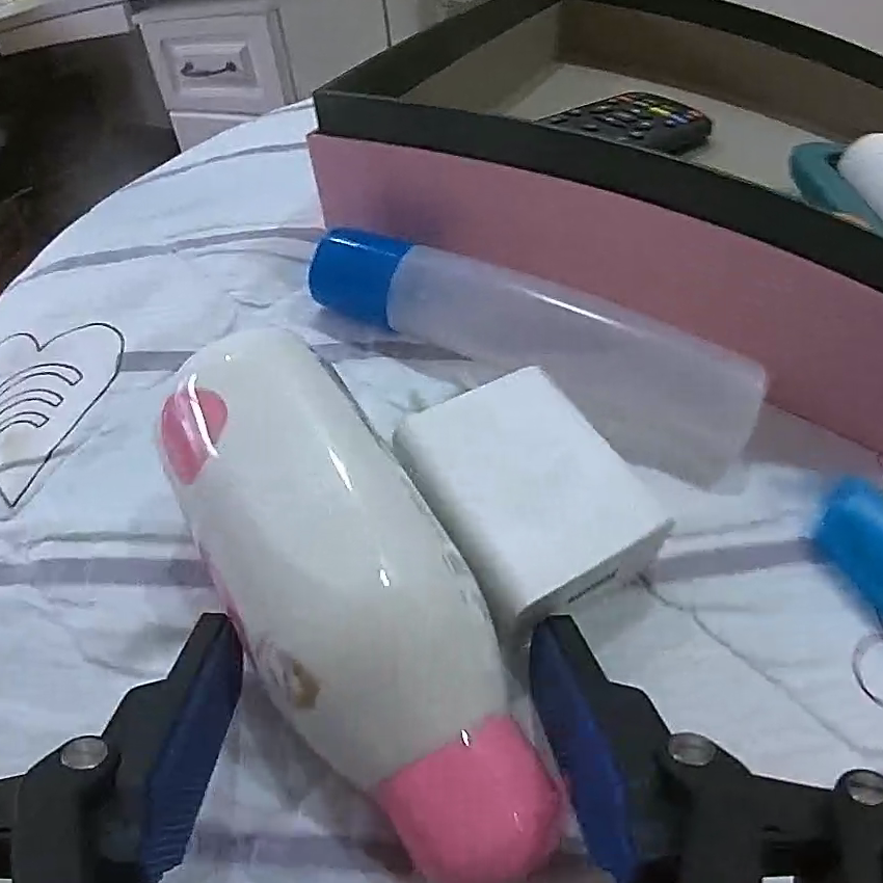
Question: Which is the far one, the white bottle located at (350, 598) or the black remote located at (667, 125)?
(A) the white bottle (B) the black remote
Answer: B

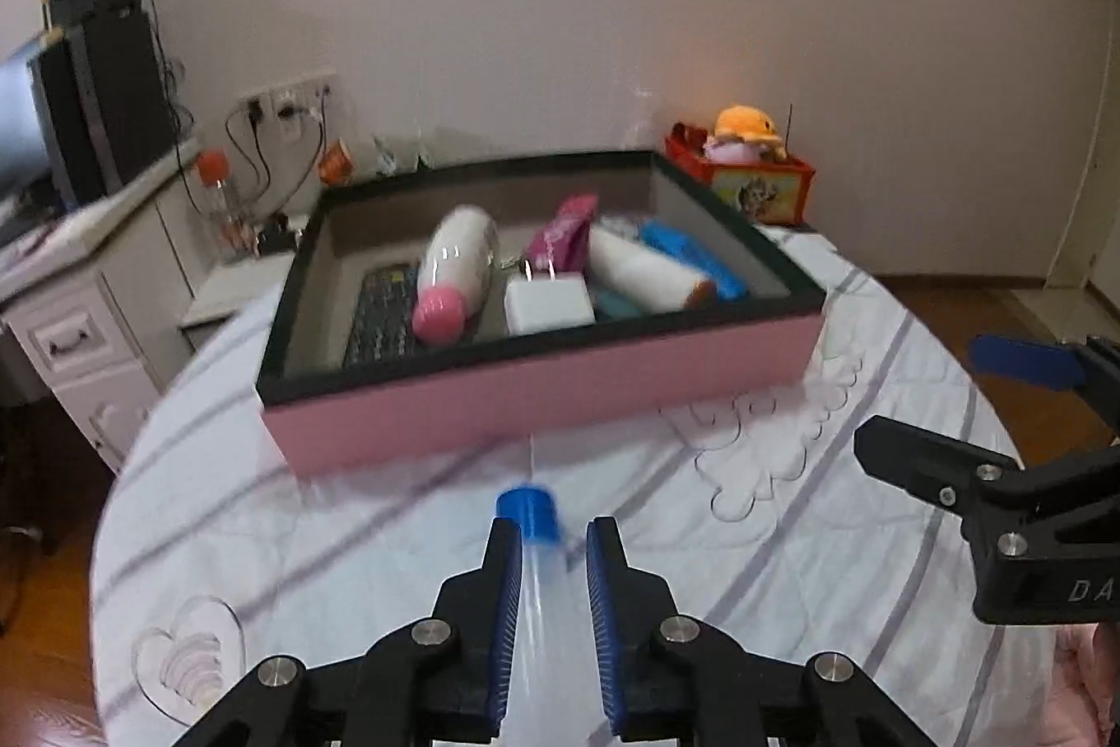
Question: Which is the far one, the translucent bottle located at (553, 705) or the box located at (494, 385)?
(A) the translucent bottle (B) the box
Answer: B

